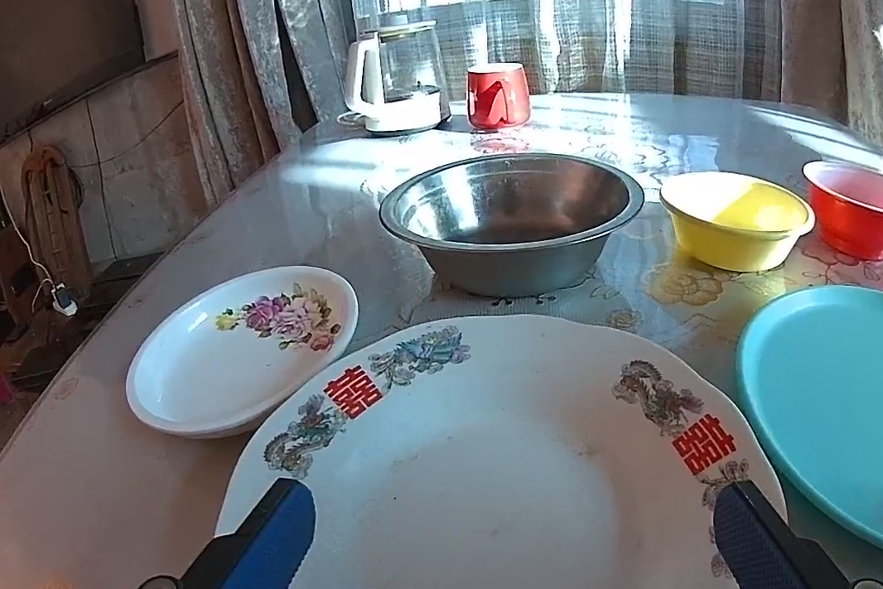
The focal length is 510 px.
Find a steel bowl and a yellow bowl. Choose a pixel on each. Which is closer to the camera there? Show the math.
Steel bowl: pixel (500, 222), depth ≈ 39.3 cm
Yellow bowl: pixel (754, 234), depth ≈ 29.5 cm
Depths: 29.5 < 39.3
Closer: yellow bowl
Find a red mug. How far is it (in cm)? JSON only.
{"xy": [496, 88], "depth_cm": 62.7}
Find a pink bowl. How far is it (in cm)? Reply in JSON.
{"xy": [869, 214], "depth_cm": 30.7}
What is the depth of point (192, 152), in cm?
119.9
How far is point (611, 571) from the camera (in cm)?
16.6
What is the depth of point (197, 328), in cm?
29.9
